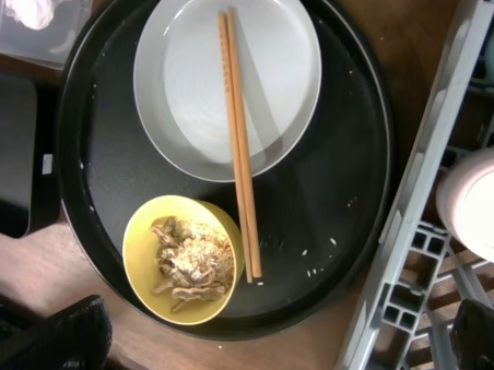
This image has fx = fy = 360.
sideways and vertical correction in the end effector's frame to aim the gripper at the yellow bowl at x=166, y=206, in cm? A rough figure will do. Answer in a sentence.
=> The gripper should go 11 centimetres to the left and 9 centimetres down.
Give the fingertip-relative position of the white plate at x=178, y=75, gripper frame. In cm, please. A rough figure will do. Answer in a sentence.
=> The hand-frame displacement from the fingertips to the white plate at x=178, y=75 is 10 centimetres to the left, 3 centimetres up and 29 centimetres forward.
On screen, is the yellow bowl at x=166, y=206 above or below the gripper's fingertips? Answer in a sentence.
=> In the image, the yellow bowl at x=166, y=206 is above the gripper's fingertips.
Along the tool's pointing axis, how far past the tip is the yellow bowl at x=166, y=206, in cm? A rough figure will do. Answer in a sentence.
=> The yellow bowl at x=166, y=206 lies ahead of the gripper tips, along the gripper axis, by 22 centimetres.
